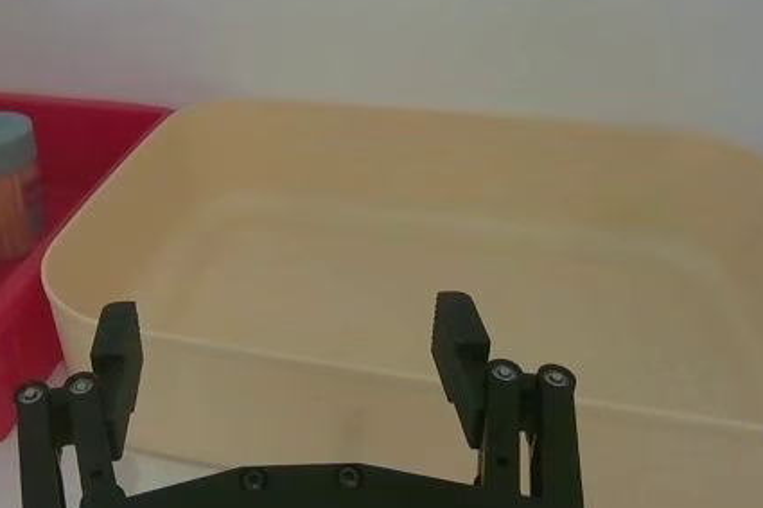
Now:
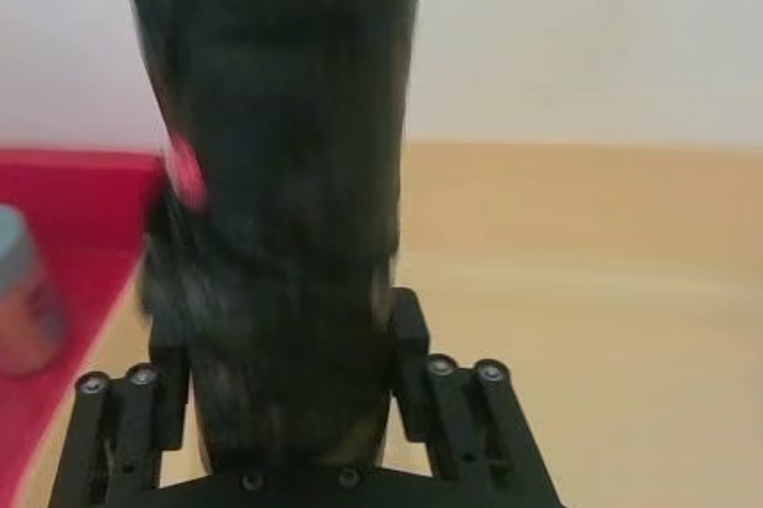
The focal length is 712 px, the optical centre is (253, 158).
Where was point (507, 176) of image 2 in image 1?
[411, 135]
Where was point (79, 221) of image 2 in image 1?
[58, 159]
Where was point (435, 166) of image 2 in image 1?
[358, 123]
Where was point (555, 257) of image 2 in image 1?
[444, 208]
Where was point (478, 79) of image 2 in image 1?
[395, 58]
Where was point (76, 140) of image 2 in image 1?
[65, 94]
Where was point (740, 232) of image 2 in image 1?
[575, 188]
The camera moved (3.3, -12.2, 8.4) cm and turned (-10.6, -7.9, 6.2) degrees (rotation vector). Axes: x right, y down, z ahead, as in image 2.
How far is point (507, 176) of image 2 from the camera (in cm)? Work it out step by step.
In image 1: (411, 135)
Lens distortion: small
With the camera's turn undone = (411, 135) rotated by (10.6, 7.9, -6.2) degrees = (513, -27)
Disparity in y = -27 - 176 = -203 px
Pixels from centre = -27 - 158 = -185 px
Depth = (focal length * move down - pixels from centre * move ahead) / disparity = (712 * (-12.2) - (-185) * 8.4) / (-203) = (-8686.4 - (-1554)) / (-203) = -7132.4 / (-203) = 35.1 cm
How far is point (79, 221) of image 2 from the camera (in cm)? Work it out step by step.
In image 1: (58, 159)
Lens distortion: small
With the camera's turn undone = (58, 159) rotated by (10.6, 7.9, -6.2) degrees = (153, 43)
Disparity in y = 43 - 221 = -178 px
Pixels from centre = 43 - 158 = -115 px
Depth = (focal length * move down - pixels from centre * move ahead) / disparity = (712 * (-12.2) - (-115) * 8.4) / (-178) = (-8686.4 - (-966)) / (-178) = -7720.4 / (-178) = 43.4 cm
